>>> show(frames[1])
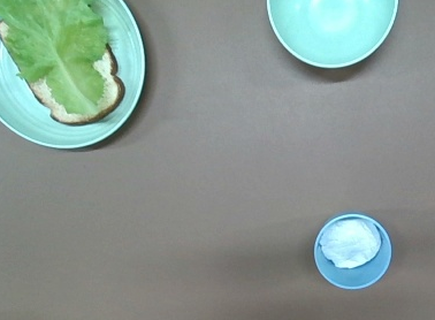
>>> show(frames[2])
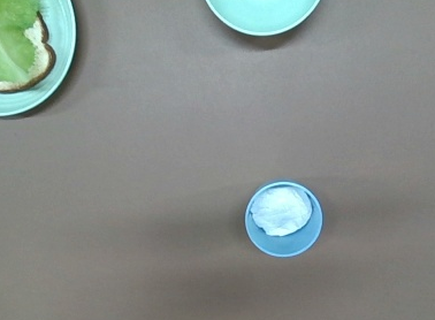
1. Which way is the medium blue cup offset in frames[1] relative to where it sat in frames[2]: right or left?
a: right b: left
a
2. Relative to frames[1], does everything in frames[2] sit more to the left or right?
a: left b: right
a
